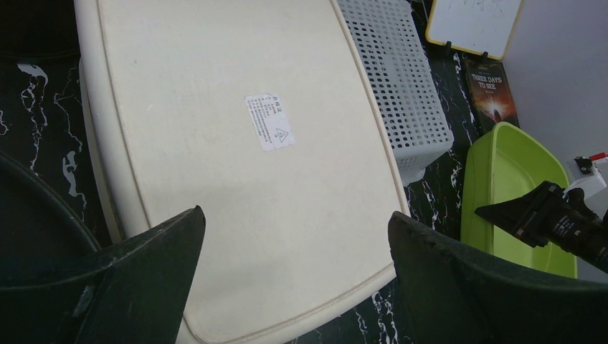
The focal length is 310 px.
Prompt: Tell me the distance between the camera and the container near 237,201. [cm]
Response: Approximately 22.3 cm

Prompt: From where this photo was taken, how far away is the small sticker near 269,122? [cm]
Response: Approximately 25.2 cm

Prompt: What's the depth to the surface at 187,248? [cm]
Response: Approximately 12.8 cm

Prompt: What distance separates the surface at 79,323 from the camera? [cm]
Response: Approximately 6.6 cm

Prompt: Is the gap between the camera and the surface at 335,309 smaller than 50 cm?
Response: Yes

